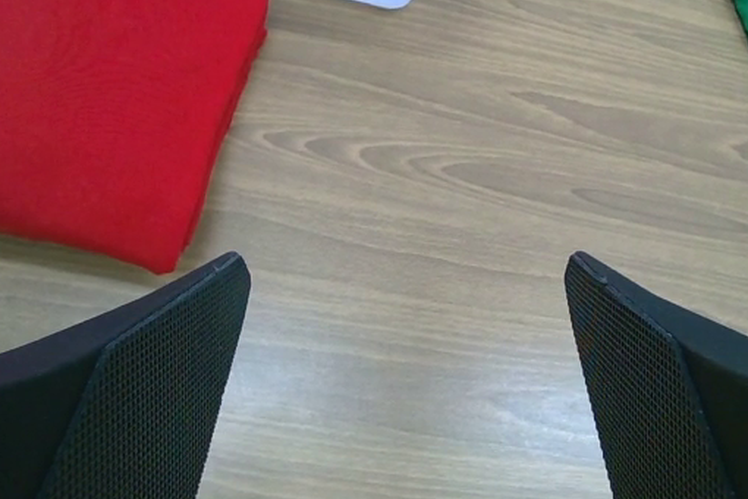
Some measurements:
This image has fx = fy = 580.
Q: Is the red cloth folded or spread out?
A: The red cloth is neatly folded.
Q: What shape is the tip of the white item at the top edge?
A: Rounded
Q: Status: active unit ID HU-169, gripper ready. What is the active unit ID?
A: HU-169
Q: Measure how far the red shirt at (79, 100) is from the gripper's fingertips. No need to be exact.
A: 252 mm
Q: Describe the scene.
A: A wood-grain surface fills most of the view, with a folded red cloth at the upper left. Small parts of a white item and a green item show at the top edge and upper right corner. Two dark, textured gripper fingers reach in from the lower left and lower right, with nothing between them.
